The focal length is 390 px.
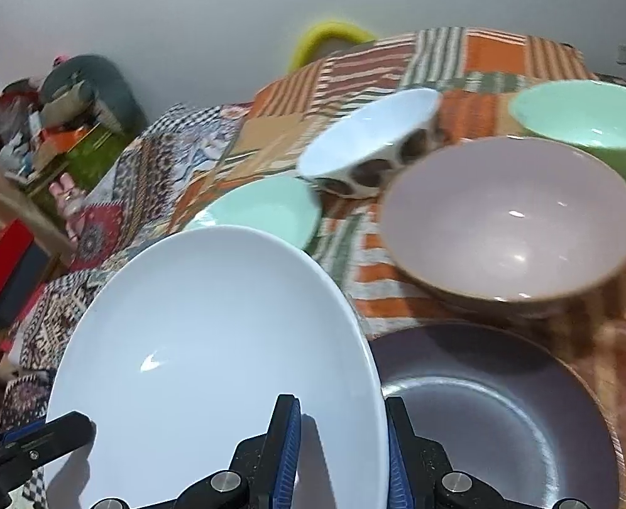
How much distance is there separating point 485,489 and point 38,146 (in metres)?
1.876

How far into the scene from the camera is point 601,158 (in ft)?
0.681

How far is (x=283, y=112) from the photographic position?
75.2 centimetres

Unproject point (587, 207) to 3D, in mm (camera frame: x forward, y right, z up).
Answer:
(194, 166, 36)

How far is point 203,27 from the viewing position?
1381mm

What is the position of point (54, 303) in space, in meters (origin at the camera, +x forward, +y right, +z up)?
(0.738, -0.588, -0.087)

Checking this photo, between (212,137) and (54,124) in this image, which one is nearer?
(212,137)

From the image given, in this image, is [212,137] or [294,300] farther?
[212,137]

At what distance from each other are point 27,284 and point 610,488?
1.238 meters

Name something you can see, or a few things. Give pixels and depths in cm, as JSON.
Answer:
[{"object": "mint green bowl", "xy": [591, 115], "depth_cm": 27.7}, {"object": "pale pink bowl", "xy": [510, 219], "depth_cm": 24.0}, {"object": "flat dark purple plate", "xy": [522, 420], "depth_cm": 16.1}]

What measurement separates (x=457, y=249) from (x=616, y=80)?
150.3cm

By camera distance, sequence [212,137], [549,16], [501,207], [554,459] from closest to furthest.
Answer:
[554,459] → [501,207] → [212,137] → [549,16]

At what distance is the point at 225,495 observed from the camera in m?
0.067

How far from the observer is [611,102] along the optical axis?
0.260 metres

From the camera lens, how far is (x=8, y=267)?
85.1 centimetres

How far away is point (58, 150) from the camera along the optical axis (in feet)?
4.147

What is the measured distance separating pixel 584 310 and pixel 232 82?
1667mm

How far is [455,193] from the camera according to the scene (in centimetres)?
25.5
